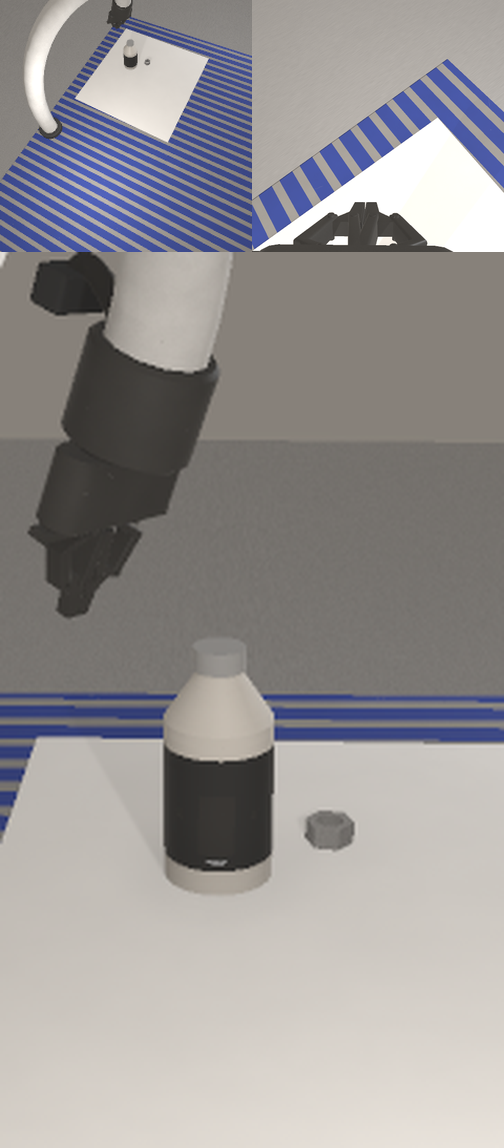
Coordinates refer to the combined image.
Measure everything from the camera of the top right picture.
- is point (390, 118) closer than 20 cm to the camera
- No.
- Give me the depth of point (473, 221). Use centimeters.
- 28 cm.
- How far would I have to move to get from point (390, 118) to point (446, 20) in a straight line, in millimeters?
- 1267 mm.
